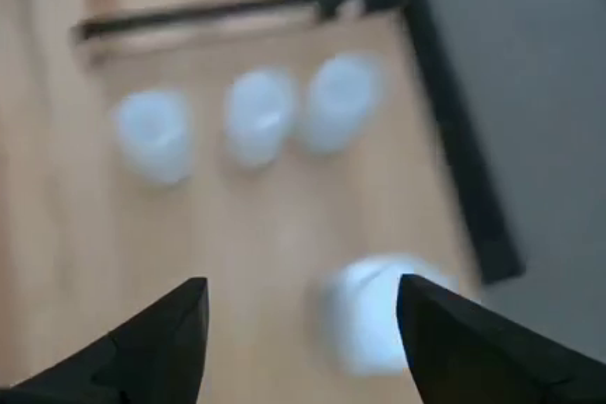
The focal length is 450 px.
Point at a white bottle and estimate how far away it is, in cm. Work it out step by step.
Pixel: (261, 96)
Opposite edges: (226, 116), (294, 119)
Apparent span = sqrt((294 - 226)^2 + (119 - 116)^2) = 68 px
Physical span ≈ 3.3 cm
Distance from the camera = focal length * physical span / apparent span = 450 * 3.3 / 68 = 21.8 cm
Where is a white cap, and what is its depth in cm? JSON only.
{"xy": [345, 84], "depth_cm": 22.5}
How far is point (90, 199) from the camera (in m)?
0.41
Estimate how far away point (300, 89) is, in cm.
28.6
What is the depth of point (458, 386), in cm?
7.8
